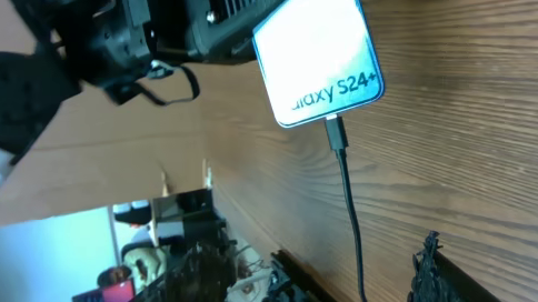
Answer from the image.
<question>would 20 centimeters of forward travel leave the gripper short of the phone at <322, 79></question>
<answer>No.</answer>
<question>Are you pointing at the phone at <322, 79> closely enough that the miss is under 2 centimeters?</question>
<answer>Yes.</answer>
